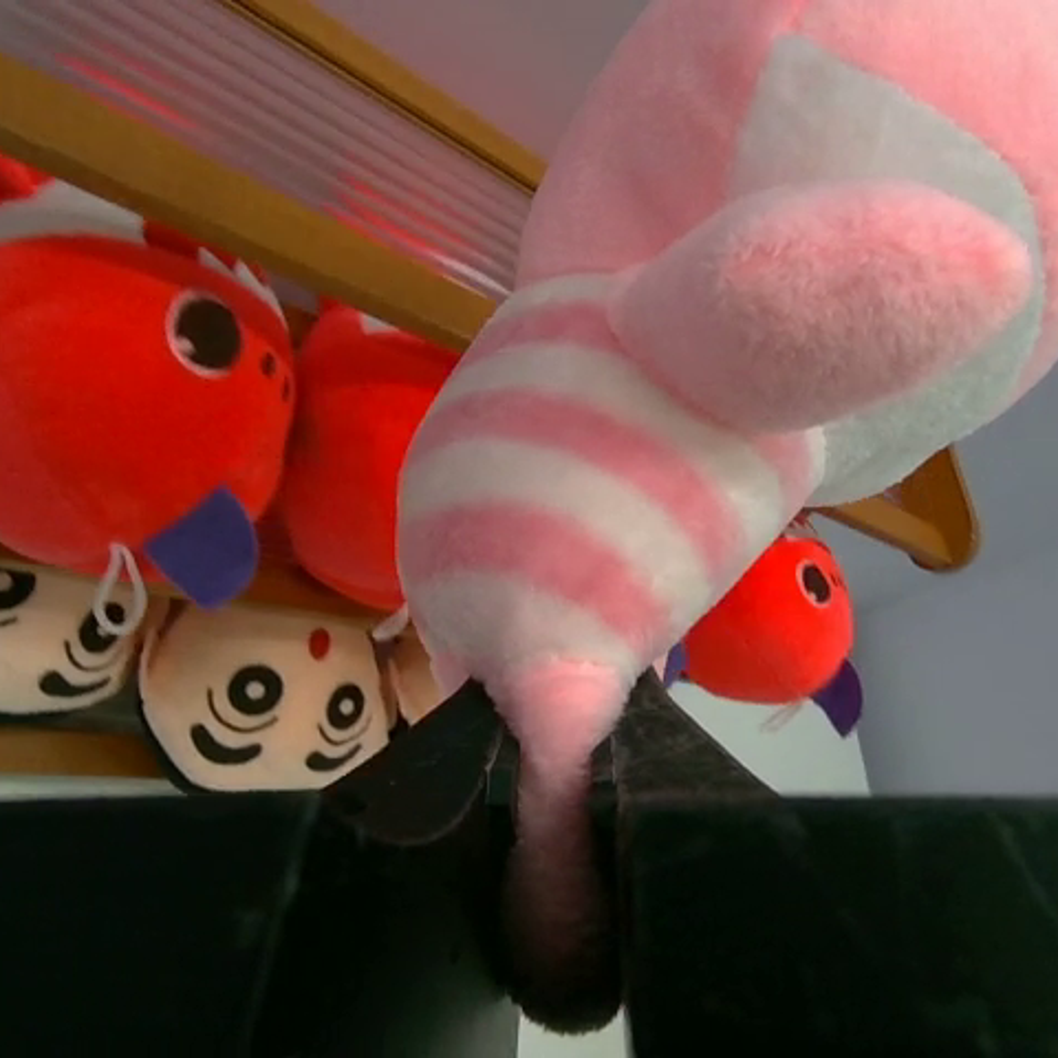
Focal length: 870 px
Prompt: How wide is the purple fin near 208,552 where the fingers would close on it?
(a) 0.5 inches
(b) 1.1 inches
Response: b

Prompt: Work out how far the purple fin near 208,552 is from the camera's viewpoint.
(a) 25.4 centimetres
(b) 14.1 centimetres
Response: a

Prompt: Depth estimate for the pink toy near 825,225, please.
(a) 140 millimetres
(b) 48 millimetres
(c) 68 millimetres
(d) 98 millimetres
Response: d

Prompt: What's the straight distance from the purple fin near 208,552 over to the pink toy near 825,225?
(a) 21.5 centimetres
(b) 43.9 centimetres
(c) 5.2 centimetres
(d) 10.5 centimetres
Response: a

